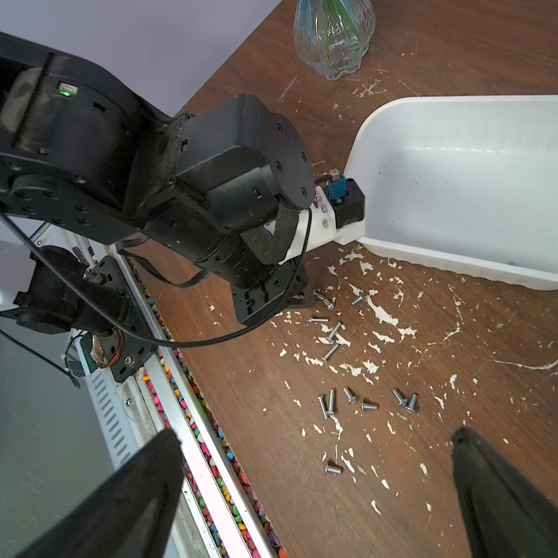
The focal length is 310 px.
[request] displacement to the white storage box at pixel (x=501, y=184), fingertip origin, gripper axes
A. left: 20 centimetres, up: 1 centimetre, forward: 28 centimetres B. right: 20 centimetres, up: 1 centimetre, forward: 28 centimetres
[reply] B
